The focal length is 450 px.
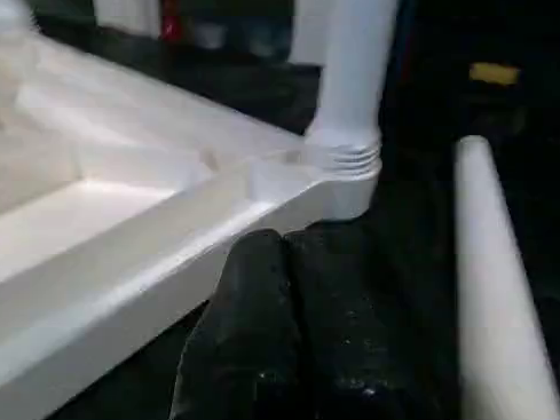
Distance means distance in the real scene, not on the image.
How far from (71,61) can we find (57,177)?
21.1cm

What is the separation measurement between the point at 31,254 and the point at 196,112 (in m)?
0.175

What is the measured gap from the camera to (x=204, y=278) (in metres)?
0.225

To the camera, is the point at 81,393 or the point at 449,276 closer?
the point at 81,393

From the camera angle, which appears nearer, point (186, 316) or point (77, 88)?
point (186, 316)

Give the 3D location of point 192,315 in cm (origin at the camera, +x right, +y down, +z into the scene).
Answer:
(-4.5, 5.5, 23.2)

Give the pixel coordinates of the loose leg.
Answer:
(502, 319)

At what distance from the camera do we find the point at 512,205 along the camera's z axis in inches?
12.94

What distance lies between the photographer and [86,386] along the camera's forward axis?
7.37 inches

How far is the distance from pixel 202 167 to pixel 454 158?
209 millimetres

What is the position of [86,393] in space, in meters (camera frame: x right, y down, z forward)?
(-0.083, 0.079, 0.188)

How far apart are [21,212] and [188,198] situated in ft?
0.406

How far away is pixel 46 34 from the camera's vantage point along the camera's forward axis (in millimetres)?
645

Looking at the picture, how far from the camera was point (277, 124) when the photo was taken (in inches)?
16.30

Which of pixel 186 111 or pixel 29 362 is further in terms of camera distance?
pixel 186 111

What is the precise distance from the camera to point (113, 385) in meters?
0.192

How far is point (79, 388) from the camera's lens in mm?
183

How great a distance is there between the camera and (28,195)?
288 mm
